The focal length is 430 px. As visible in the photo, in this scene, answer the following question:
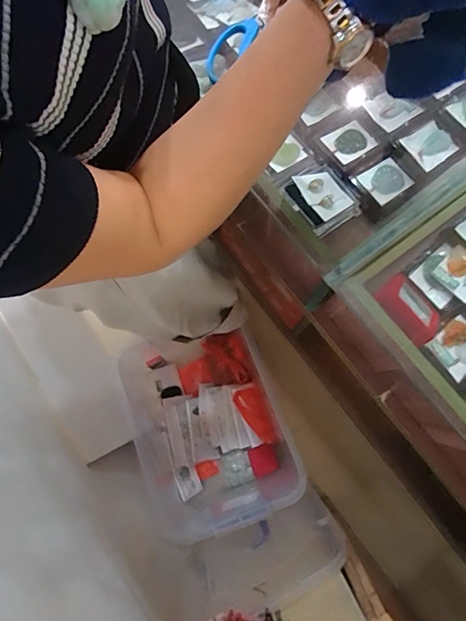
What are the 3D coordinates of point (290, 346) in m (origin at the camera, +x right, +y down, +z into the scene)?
(0.175, 0.107, 1.365)

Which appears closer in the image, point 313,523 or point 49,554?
point 49,554

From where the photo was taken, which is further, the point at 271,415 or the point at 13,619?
the point at 271,415

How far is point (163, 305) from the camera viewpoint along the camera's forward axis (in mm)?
602

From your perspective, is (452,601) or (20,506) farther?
(452,601)

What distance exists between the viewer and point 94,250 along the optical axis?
239 mm

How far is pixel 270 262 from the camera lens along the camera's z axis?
630 mm

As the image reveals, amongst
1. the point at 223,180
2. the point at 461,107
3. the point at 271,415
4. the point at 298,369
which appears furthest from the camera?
the point at 298,369

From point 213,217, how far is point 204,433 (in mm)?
1000

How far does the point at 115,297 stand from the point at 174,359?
0.771 meters

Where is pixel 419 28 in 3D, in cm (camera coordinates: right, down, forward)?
(10.9, -16.5, 24.6)

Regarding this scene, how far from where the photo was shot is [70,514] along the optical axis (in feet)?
2.391

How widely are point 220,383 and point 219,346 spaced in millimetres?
105

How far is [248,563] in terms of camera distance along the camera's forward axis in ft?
3.201

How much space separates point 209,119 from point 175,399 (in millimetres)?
1033

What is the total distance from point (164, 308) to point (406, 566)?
67.97 inches

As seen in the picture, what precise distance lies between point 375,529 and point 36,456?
164.9 centimetres

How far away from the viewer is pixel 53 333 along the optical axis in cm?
104.2

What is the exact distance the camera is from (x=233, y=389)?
121.0 cm

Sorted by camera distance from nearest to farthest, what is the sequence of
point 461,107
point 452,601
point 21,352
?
point 461,107, point 21,352, point 452,601

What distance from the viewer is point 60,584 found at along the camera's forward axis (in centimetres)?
61.9

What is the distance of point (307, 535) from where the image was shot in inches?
39.15

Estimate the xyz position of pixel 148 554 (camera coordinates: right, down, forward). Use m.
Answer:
(-0.177, 0.506, 0.940)
